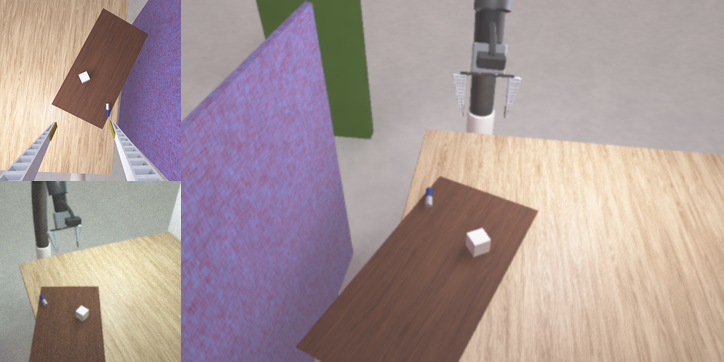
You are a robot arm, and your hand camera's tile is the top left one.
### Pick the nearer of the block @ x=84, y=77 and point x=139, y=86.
The block @ x=84, y=77, I think.

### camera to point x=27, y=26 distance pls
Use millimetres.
413 millimetres or so.

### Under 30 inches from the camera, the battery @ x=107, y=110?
yes

